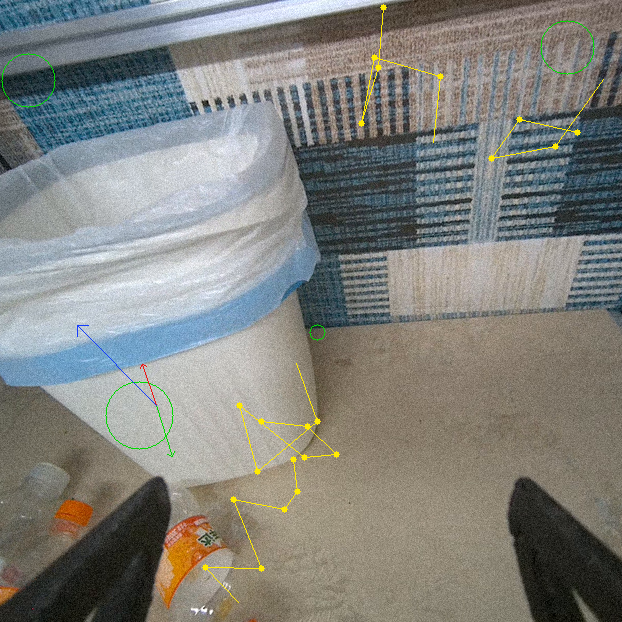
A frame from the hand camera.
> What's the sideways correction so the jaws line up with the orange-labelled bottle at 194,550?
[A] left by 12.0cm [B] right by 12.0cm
[A] left by 12.0cm
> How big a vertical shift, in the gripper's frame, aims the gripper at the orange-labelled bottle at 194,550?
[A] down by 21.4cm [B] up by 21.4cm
[A] down by 21.4cm
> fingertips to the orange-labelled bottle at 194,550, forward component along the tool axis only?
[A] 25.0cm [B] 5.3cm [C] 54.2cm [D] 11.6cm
[D] 11.6cm
